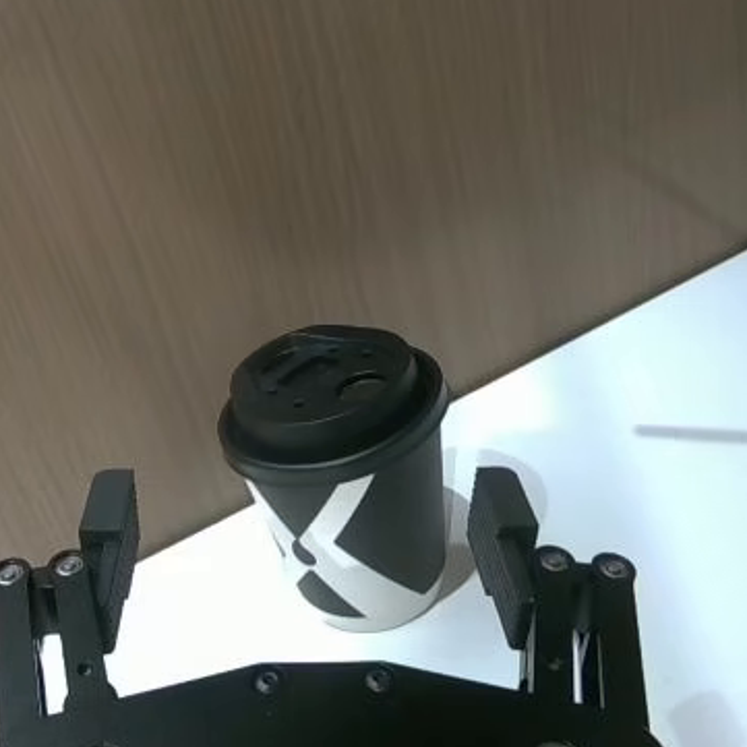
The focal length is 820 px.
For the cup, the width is 7.6 cm.
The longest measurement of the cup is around 12.3 cm.
